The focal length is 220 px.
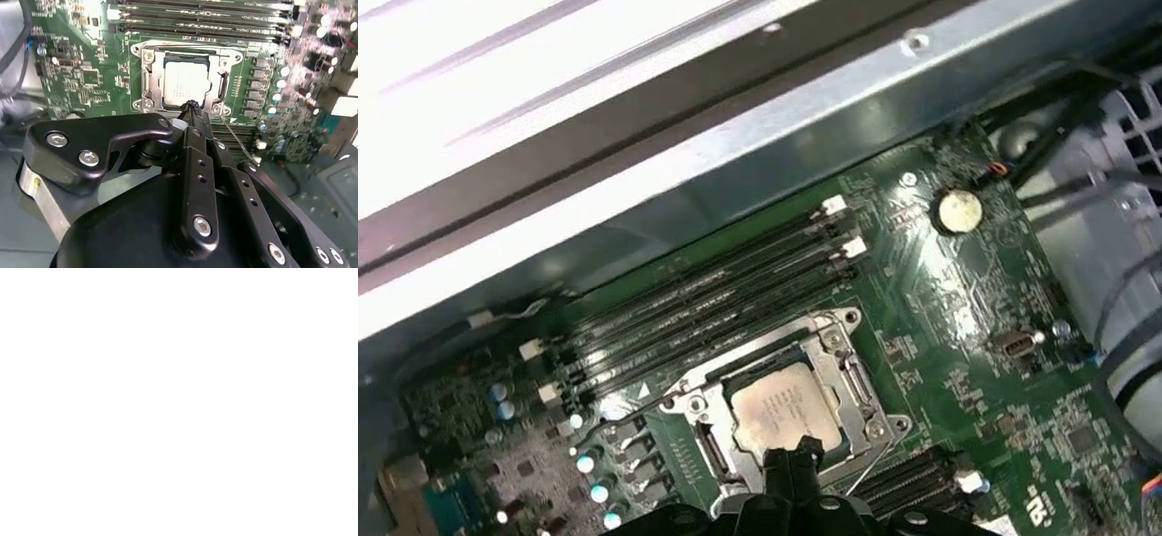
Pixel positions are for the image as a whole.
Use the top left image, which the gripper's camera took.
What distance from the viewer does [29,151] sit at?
0.07 m

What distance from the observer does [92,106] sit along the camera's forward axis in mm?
235

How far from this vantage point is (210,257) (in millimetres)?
64

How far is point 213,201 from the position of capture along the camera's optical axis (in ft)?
0.25

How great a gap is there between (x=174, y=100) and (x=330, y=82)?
0.512ft

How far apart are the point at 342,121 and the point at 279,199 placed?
17.4 cm

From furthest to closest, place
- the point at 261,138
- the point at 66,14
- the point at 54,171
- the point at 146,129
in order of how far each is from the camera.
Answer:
the point at 261,138 → the point at 66,14 → the point at 146,129 → the point at 54,171

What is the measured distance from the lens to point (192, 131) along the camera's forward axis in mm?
124

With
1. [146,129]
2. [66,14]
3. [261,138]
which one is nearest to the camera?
[146,129]

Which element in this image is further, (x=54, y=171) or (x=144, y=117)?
(x=144, y=117)

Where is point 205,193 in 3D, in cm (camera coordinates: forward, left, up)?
(7.8, -0.9, -2.2)

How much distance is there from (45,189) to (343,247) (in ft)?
0.71

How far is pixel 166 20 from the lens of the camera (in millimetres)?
189

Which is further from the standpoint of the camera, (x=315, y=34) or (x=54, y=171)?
(x=315, y=34)

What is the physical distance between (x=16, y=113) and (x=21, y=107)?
0.01 m

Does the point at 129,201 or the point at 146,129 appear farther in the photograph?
the point at 146,129

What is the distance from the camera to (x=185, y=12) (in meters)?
0.18

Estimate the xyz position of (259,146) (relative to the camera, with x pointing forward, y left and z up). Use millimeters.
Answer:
(237, -87, -16)

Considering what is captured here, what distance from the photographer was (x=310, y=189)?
0.22 metres

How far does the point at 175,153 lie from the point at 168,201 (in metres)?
0.04

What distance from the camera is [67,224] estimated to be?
0.06 meters

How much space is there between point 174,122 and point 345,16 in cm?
18.3

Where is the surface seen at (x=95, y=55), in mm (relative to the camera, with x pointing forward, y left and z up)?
(207, 78, 72)
